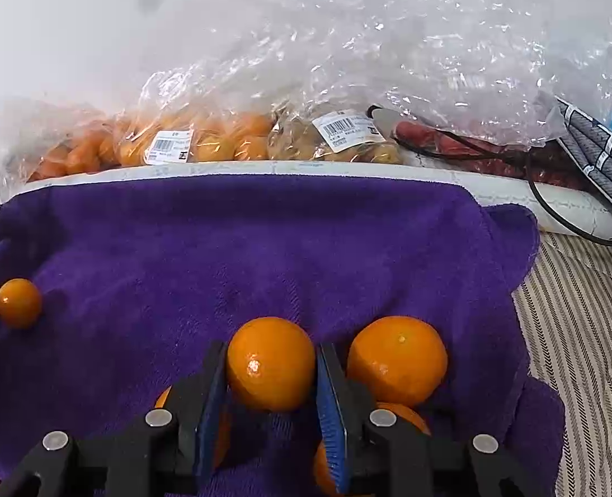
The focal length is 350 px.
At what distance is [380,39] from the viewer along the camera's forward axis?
27.1 centimetres

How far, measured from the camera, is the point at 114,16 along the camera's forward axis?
0.28m

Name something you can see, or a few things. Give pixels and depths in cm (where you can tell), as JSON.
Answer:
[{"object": "bigger orange", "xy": [399, 361], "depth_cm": 11.8}, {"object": "black cable", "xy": [559, 219]}, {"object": "towel", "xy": [236, 248], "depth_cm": 20.9}, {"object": "small orange", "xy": [19, 302], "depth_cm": 15.7}]

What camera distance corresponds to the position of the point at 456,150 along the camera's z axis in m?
0.26

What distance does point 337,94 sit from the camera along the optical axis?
0.27 m

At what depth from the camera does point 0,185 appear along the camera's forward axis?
0.740 ft

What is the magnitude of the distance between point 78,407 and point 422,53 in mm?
369

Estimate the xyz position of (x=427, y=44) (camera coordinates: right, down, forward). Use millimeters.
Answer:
(117, -188, 265)

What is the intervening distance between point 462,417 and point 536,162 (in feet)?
0.69

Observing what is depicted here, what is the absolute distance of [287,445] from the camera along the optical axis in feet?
0.39

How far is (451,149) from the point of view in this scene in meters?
0.26

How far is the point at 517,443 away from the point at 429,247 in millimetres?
117

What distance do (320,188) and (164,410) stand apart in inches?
6.43

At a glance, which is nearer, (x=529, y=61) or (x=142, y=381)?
(x=142, y=381)

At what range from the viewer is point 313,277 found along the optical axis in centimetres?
18.7

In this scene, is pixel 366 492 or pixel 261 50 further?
pixel 261 50

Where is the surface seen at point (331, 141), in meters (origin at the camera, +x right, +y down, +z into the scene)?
(0.020, -0.081, 0.252)

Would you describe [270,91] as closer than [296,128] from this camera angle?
No
